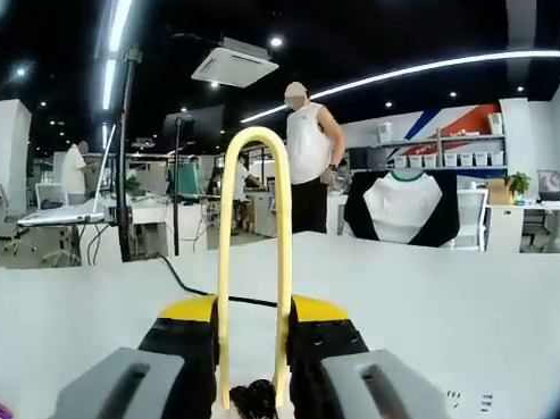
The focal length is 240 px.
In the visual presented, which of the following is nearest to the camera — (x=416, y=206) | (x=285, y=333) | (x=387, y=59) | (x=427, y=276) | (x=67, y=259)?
(x=285, y=333)

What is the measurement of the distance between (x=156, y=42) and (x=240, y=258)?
127.54 inches

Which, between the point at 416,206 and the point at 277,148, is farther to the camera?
the point at 416,206

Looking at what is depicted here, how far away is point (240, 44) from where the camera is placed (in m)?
2.380

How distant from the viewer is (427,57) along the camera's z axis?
2597mm

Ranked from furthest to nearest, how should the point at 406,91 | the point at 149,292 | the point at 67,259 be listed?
1. the point at 406,91
2. the point at 67,259
3. the point at 149,292

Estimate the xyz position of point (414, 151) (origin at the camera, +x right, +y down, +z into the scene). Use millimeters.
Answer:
(2707, -1082, 4139)

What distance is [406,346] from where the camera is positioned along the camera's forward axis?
22.9 centimetres

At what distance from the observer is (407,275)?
46.0 cm

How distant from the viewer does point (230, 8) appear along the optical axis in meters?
1.932

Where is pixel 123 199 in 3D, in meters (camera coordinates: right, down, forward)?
(-0.508, -0.025, 0.659)

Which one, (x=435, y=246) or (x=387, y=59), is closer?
(x=435, y=246)

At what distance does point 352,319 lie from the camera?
0.315m

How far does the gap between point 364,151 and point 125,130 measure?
11.251ft

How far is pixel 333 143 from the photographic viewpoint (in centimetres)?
160.7

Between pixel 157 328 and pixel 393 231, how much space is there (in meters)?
0.864

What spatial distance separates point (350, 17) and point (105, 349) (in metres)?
3.275

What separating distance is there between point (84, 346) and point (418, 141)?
5082mm

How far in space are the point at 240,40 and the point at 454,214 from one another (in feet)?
10.454

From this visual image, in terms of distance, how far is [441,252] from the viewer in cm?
57.7

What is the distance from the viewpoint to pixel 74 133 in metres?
3.817

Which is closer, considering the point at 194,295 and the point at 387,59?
the point at 194,295

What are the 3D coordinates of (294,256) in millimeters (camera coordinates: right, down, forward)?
(42, 129, 655)
